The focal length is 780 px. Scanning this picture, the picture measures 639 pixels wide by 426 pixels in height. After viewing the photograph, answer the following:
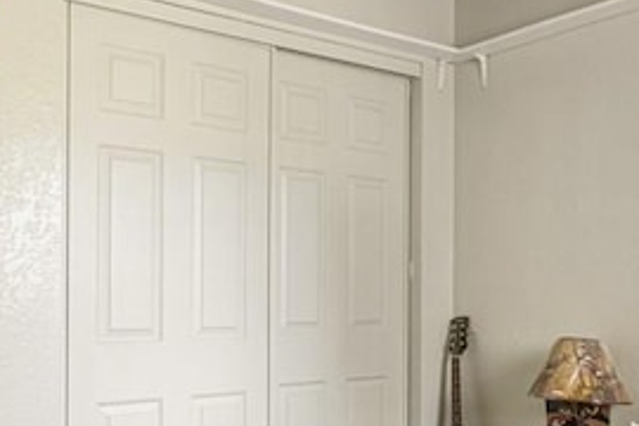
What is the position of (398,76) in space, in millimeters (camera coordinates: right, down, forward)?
(330, -568, 3397)

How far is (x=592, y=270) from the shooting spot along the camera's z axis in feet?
9.49

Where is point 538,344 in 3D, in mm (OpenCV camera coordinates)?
(847, 516, 3052)

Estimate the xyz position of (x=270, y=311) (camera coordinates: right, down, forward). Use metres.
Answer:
(-0.18, 0.37, 2.87)

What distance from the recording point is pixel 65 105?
2.39 metres

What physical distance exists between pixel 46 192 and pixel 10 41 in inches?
17.7

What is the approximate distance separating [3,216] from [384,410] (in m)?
1.74

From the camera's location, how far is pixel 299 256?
2.98m

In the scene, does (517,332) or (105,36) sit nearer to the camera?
(105,36)

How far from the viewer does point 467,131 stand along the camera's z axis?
3417mm

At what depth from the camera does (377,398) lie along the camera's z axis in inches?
126

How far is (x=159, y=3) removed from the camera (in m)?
2.65

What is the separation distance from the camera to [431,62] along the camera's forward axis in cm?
341

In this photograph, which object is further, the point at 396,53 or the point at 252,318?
the point at 396,53

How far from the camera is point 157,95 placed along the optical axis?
264 cm

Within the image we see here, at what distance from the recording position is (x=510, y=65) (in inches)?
129

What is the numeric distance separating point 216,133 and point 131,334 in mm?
767

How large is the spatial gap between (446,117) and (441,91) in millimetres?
112

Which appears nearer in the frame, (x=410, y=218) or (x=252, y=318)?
(x=252, y=318)

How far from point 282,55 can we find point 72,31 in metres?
0.84

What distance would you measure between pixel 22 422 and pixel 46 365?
178 millimetres
